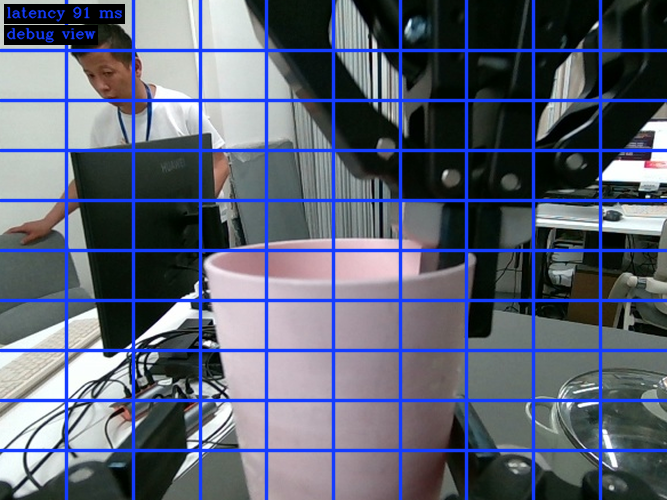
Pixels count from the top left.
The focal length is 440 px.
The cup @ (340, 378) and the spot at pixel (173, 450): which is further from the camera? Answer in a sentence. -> Comparing the cup @ (340, 378) with the spot at pixel (173, 450), the object at greater depth is the spot at pixel (173, 450).
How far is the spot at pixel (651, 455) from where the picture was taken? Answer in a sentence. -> Judging by eye, the spot at pixel (651, 455) is 0.439 m from the camera.
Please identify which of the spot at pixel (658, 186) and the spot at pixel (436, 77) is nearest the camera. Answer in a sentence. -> Of the spot at pixel (658, 186) and the spot at pixel (436, 77), the one in front from the camera's view is the spot at pixel (436, 77).
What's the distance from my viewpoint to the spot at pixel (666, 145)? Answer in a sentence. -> The distance from the camera to the spot at pixel (666, 145) is 2.057 m.
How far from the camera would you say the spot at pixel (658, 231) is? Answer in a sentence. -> Looking through the camera, the spot at pixel (658, 231) is about 1.738 m away.
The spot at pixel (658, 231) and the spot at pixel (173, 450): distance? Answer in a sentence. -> The estimated distance from the spot at pixel (173, 450) to the spot at pixel (658, 231) is 2.103 m.
